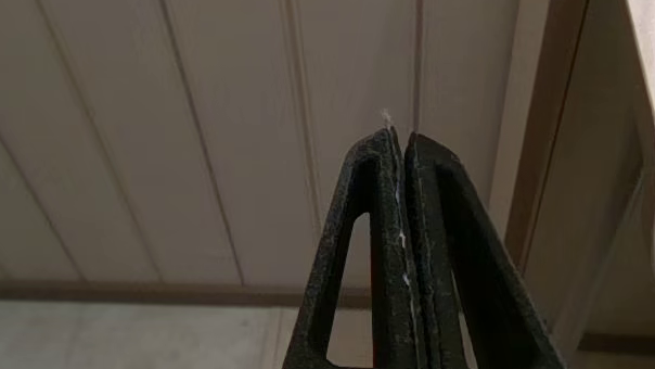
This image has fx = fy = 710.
The distance between the camera and point (194, 8) comes out to 67 centimetres.
The photo places point (85, 198) at a depth of 94 centimetres.
When point (489, 20) and point (29, 122) are compared by camera distance, the farther is point (29, 122).
Point (333, 86) sits 74 centimetres from the camera.
Point (431, 103) has a depth from the camera of 75 centimetres.
